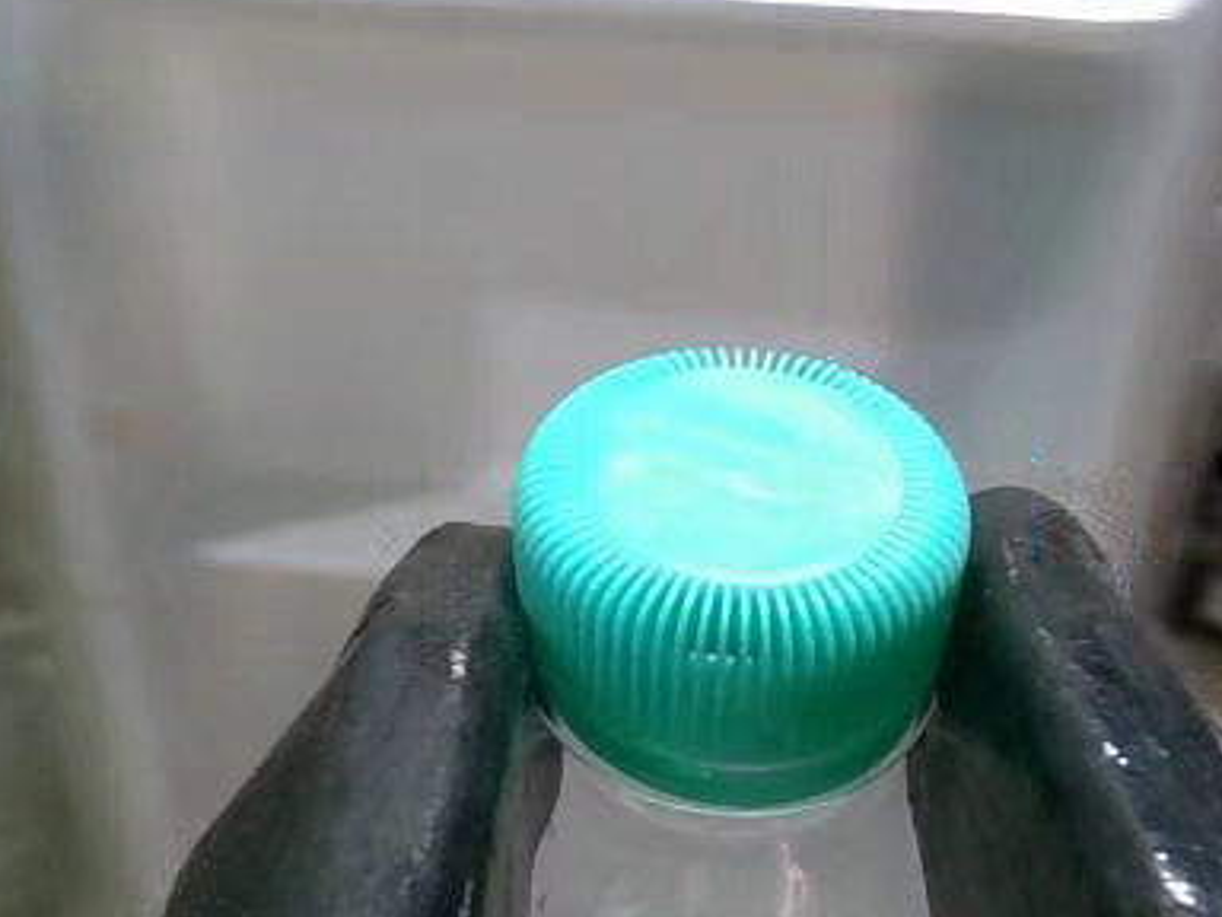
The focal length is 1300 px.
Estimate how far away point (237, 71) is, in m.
0.415
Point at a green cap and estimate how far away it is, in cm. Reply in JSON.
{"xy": [739, 526], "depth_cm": 8.0}
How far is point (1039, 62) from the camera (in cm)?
38.7
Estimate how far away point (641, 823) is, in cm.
9.3
